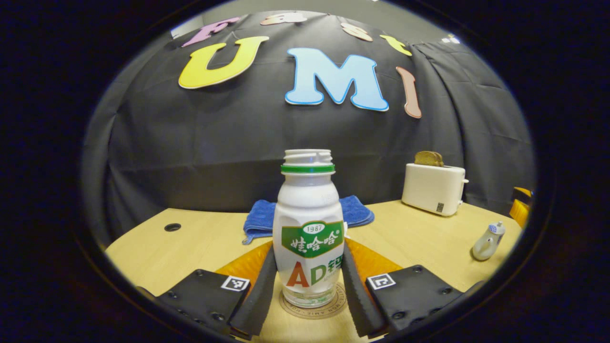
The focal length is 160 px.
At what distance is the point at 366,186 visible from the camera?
50.0 centimetres

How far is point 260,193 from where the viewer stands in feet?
1.420

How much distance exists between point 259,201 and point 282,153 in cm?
17.3

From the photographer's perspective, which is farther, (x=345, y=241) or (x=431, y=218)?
(x=431, y=218)

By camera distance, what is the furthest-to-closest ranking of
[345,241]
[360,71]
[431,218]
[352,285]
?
[360,71], [431,218], [345,241], [352,285]

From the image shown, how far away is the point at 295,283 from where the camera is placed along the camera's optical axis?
0.310 ft

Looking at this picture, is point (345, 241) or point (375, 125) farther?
point (375, 125)

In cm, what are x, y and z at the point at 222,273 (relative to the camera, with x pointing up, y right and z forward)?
(-7.5, -5.5, 7.0)

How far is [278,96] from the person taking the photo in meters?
0.399

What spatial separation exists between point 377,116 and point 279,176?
422mm

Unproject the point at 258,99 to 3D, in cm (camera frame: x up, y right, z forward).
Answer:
(25.1, -14.0, 38.8)

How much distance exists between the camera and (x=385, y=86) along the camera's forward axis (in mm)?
475

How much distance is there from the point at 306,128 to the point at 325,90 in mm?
168

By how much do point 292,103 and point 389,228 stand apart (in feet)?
1.559

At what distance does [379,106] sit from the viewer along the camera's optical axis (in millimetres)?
470

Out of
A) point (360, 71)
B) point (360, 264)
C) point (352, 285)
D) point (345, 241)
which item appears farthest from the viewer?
point (360, 71)

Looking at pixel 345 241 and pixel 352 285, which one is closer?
pixel 352 285

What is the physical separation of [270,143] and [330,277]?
391 mm

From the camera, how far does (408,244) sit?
23.5 cm

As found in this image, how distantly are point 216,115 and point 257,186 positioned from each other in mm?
277

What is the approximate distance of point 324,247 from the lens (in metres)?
0.091

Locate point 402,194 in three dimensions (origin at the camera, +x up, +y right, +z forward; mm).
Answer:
(-95, 412, 547)

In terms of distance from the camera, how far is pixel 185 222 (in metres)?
0.309
